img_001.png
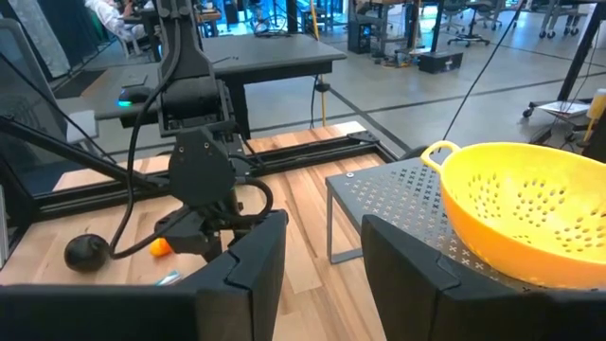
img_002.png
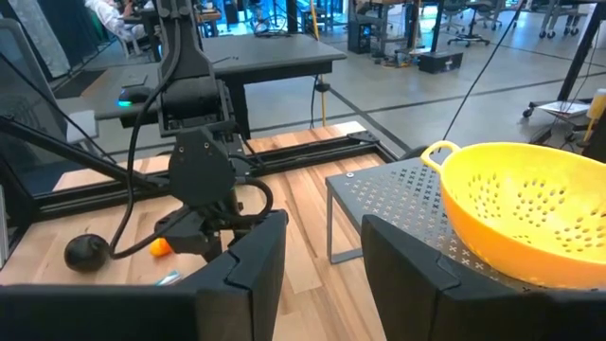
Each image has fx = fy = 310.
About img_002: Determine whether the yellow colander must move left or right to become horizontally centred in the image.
left
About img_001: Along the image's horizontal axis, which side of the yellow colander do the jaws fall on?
left
